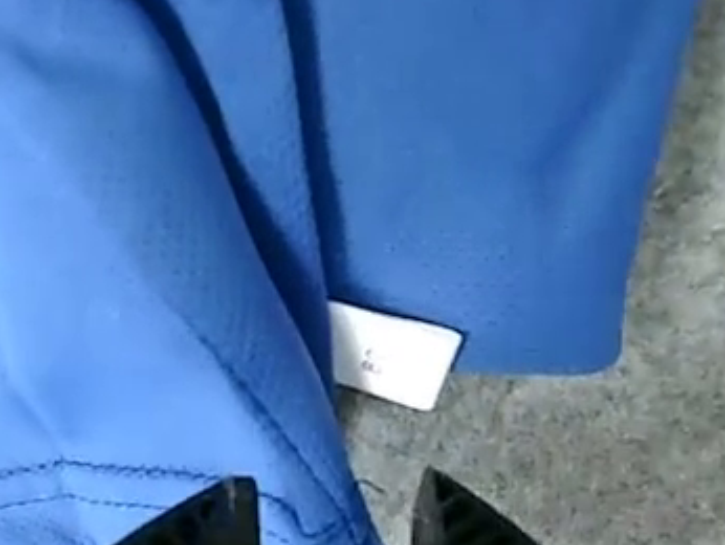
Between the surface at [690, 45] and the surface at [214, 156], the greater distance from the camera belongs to the surface at [690, 45].
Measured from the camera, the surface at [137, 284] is 13 cm away.
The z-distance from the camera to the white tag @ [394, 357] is 14 cm.
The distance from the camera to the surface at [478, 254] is 14 cm.
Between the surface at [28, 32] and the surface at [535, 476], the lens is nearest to the surface at [28, 32].
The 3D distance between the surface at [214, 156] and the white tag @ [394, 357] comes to 4 cm.
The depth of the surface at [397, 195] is 13 cm.
